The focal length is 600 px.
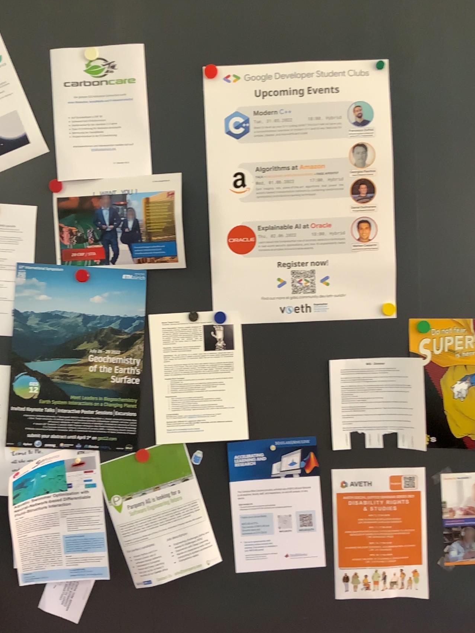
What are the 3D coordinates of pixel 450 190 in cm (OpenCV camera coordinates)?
(48, -29, 134)

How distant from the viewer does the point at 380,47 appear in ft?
4.36

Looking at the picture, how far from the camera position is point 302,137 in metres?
1.33

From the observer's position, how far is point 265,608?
1.38 meters

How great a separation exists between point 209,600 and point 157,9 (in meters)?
1.35

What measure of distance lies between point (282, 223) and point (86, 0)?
668 mm

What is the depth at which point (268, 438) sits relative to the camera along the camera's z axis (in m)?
1.36

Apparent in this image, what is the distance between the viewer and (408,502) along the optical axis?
1371mm

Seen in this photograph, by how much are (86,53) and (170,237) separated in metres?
0.46

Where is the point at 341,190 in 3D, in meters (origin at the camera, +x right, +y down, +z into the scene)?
(0.23, -0.28, 1.33)

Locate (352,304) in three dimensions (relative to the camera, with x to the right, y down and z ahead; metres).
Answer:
(0.26, -0.03, 1.35)

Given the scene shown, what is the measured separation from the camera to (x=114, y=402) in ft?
4.45

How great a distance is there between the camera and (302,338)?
4.45ft

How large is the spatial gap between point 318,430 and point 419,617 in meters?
0.48

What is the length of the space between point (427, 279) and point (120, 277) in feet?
2.28

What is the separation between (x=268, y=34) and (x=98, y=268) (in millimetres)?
654

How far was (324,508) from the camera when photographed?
1.37m

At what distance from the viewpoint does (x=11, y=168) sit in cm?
133
